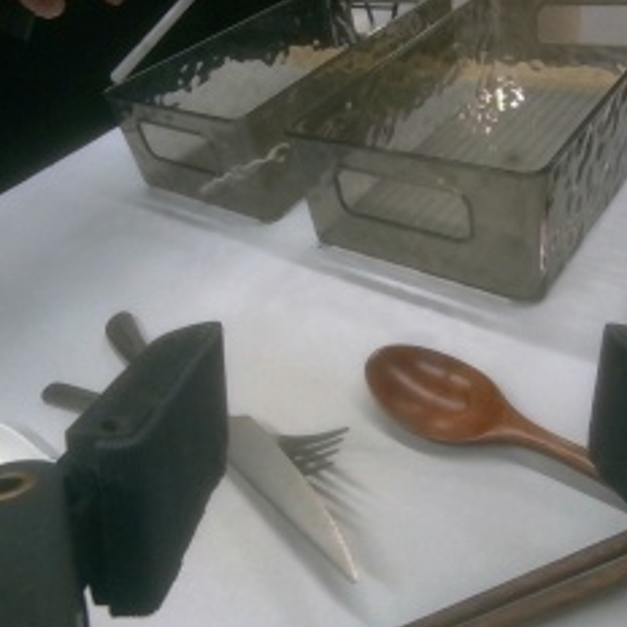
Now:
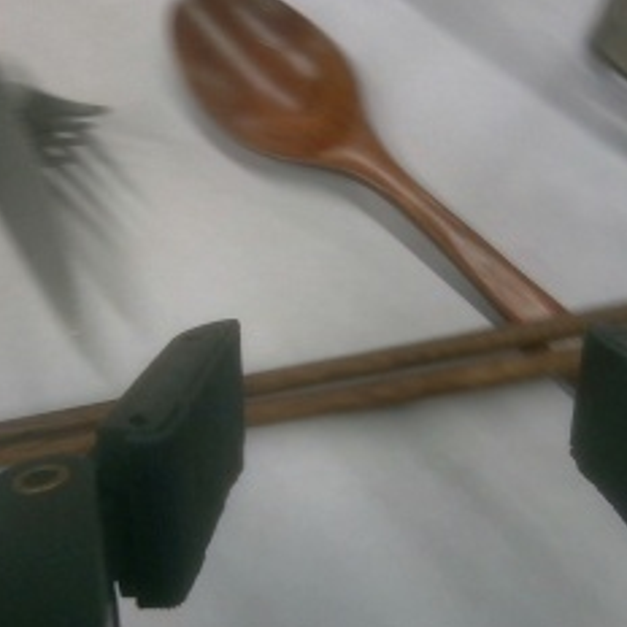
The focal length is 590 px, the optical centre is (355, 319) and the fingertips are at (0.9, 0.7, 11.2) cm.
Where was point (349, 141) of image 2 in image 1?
[502, 421]
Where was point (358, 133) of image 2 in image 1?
[506, 415]
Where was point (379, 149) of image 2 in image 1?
[523, 421]
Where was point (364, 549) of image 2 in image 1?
out of view
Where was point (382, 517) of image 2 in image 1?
out of view
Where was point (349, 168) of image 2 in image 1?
[507, 438]
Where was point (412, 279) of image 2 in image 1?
[576, 504]
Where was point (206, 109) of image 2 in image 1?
[400, 424]
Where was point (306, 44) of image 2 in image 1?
[458, 370]
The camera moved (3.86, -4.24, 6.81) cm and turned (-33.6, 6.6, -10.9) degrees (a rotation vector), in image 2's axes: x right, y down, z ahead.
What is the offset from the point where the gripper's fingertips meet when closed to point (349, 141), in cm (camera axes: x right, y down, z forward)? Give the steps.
In image 1: (502, 421)
Lens distortion: small
Corrected for the turn = (502, 421) rotated by (33.6, -6.6, 10.9) degrees = (449, 84)
Parallax in x = 449 - 349 = 100 px
Pixels from centre = 449 - 355 = 94 px
Depth = (focal length · move right - pixels from centre · move ahead) / parallax = (590 · 3.86 - 94 · 6.81) / 100 = (2277.4 - 640.14) / 100 = 1637.26 / 100 = 16.4 cm
Right of the camera = (x - centre x) · depth / focal length = (349 - 355) · 16.4 / 590 = -0.2 cm
Down from the camera = (y - centre y) · depth / focal length = (141 - 319) · 16.4 / 590 = -4.9 cm
Offset = (right, down, depth) - fingertips = (-0.2, -4.9, 16.4) - (0.9, 0.7, 11.2) = (-1.1, -5.6, 5.2) cm
Between the fingers? no
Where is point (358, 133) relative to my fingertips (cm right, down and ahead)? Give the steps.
In image 1: (506, 415)
Lens distortion: small
Corrected for the turn = (506, 415) rotated by (33.6, -6.6, 10.9) degrees = (455, 79)
Parallax in x = 455 - 358 = 97 px
Pixels from centre = 455 - 355 = 100 px
Depth = (focal length · move right - pixels from centre · move ahead) / parallax = (590 · 3.86 - 100 · 6.81) / 97 = (2277.4 - 681) / 97 = 1596.4 / 97 = 16.5 cm
Right of the camera = (x - centre x) · depth / focal length = (358 - 355) · 16.5 / 590 = 0.1 cm
Down from the camera = (y - centre y) · depth / focal length = (133 - 319) · 16.5 / 590 = -5.2 cm
Offset = (right, down, depth) - fingertips = (0.1, -5.2, 16.5) - (0.9, 0.7, 11.2) = (-0.8, -5.9, 5.3) cm
Between the fingers? no
